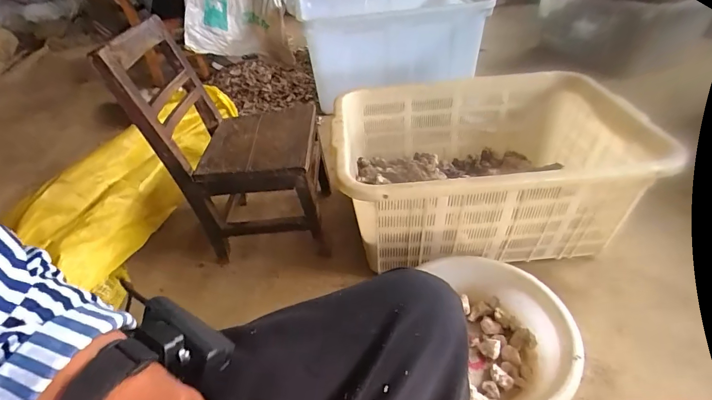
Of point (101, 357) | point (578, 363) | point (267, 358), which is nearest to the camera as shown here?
point (101, 357)

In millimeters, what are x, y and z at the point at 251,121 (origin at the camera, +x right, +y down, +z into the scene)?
(-251, -188, 927)

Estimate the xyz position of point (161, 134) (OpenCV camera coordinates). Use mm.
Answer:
(-366, -123, 725)

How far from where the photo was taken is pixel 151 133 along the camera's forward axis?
0.716 m

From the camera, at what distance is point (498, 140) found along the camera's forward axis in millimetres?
1075

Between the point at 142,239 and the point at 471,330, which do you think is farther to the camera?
the point at 142,239

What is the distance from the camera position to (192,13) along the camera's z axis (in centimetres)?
155.8

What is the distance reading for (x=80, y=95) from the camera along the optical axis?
70.93 inches

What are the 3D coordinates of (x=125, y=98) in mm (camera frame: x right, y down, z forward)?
(-402, -176, 673)

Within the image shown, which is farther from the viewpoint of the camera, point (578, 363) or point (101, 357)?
point (578, 363)

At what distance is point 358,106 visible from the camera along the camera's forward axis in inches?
38.78

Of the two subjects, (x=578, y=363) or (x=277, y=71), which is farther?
(x=277, y=71)

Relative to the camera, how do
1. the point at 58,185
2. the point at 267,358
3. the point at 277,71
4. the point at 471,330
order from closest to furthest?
the point at 267,358 < the point at 471,330 < the point at 58,185 < the point at 277,71

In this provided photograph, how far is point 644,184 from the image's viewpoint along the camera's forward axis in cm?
67.9

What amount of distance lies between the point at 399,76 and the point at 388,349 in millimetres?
1374

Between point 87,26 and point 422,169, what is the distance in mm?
2436

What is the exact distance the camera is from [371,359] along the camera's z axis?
30.1 cm

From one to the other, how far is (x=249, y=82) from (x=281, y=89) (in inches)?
5.40

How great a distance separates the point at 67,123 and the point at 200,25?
785mm

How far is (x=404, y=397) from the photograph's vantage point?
1.017 ft

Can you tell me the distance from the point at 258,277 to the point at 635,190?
78.8cm

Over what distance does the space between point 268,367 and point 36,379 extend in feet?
0.459

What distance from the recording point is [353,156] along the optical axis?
3.486 ft
